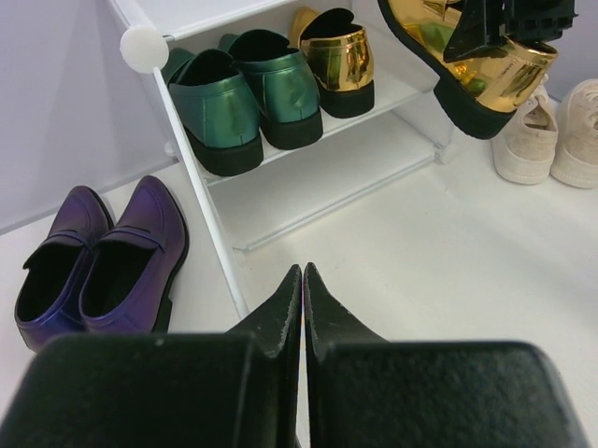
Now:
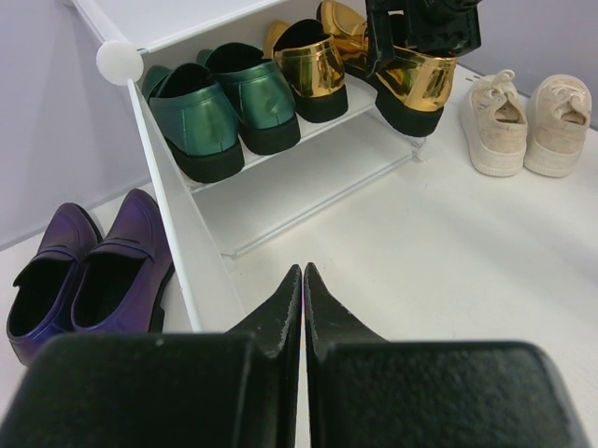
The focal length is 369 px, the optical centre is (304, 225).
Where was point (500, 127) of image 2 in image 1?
[528, 133]
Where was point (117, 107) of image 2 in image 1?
[134, 90]
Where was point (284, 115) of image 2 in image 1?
[308, 109]
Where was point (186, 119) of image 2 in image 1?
[207, 109]
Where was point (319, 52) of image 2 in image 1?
[349, 44]
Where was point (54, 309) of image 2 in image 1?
[63, 296]
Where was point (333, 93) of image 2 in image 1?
[360, 88]
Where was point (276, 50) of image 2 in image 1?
[302, 39]
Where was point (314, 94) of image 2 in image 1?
[340, 88]
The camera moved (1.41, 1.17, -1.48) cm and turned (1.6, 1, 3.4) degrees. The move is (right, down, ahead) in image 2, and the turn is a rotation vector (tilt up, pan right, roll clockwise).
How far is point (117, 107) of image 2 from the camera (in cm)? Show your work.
Same point in image 1: (134, 90)
Lens distortion: small
Without the rotation = (134, 90) rotated by (-1.6, -1, -3.4) degrees = (120, 111)
Shift in y = 111 - 107 = 4 px, too small to triangulate
Depth by eye ≈ 61.4 cm
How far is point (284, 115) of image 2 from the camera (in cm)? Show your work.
Same point in image 1: (308, 109)
Lens distortion: small
Without the rotation = (308, 109) rotated by (-1.6, -1, -3.4) degrees = (295, 120)
Shift in x = 295 - 284 = 11 px
Pixels from centre = 295 - 304 = -9 px
Depth = (focal length · move right - pixels from centre · move ahead) / shift = (369 · 1.41 - (-9) · (-1.48)) / 11 = (520.29 - 13.32) / 11 = 506.97 / 11 = 46.1 cm
